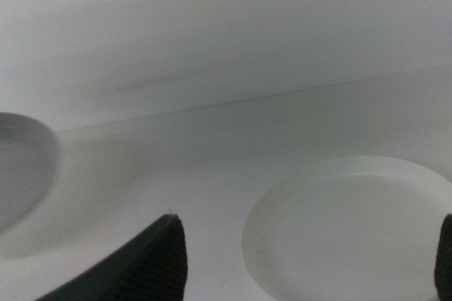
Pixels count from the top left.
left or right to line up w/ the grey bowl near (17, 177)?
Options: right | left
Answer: left
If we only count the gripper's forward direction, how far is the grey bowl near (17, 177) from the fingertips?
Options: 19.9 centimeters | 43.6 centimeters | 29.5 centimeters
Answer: 29.5 centimeters
